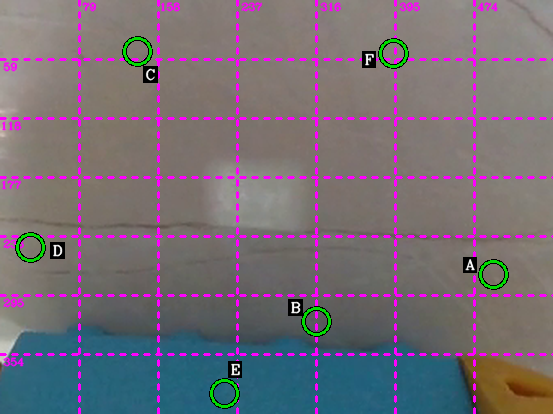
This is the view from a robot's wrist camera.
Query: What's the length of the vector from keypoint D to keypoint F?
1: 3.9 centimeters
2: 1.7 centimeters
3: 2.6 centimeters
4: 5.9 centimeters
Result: 4
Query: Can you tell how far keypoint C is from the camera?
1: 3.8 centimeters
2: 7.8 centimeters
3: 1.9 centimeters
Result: 2
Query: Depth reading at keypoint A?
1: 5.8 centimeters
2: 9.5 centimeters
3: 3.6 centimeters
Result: 2
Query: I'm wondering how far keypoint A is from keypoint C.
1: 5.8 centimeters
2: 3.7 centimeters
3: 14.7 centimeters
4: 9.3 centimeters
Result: 1
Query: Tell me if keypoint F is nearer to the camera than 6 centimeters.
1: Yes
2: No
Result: 2
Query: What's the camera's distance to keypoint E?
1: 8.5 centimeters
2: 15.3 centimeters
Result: 1
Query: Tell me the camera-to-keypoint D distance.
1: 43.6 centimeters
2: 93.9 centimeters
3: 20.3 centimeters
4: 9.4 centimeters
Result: 4
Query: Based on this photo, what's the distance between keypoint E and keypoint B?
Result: 2.1 centimeters
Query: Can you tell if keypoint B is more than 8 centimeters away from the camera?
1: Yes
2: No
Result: 1
